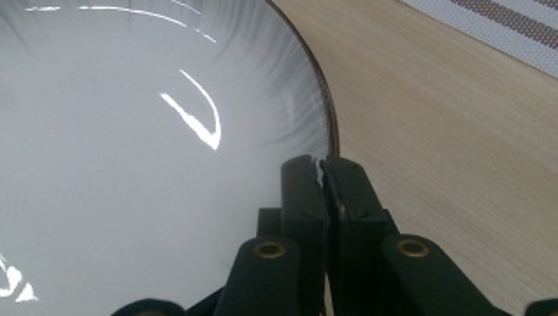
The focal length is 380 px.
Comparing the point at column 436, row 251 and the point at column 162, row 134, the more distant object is the point at column 162, row 134.
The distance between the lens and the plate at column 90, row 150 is 16.9 cm.
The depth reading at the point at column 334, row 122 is 12.1 cm.
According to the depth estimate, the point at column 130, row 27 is 18.3 cm from the camera.
